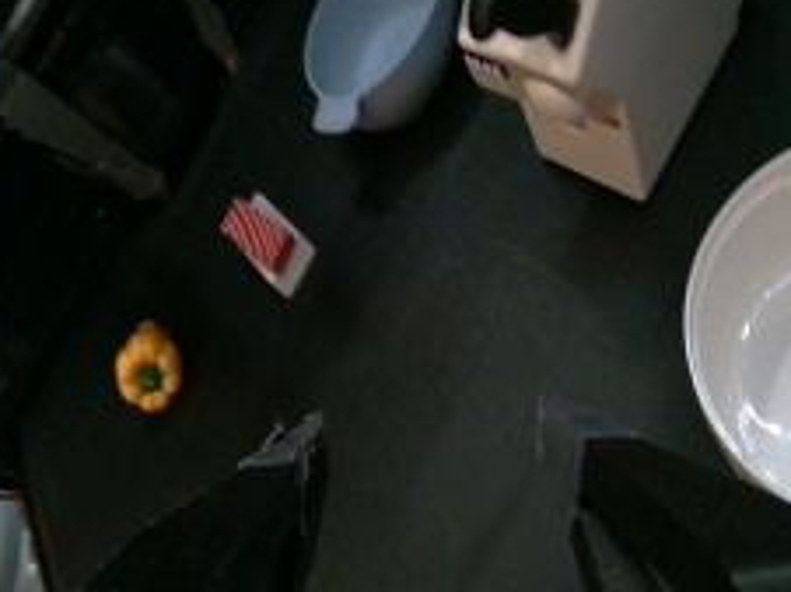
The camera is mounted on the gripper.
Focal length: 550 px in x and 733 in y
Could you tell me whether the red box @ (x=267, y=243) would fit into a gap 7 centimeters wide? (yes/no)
Yes.

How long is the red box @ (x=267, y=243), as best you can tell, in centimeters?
Around 7.9 centimeters.

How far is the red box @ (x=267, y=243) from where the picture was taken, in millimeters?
Around 418 millimeters.

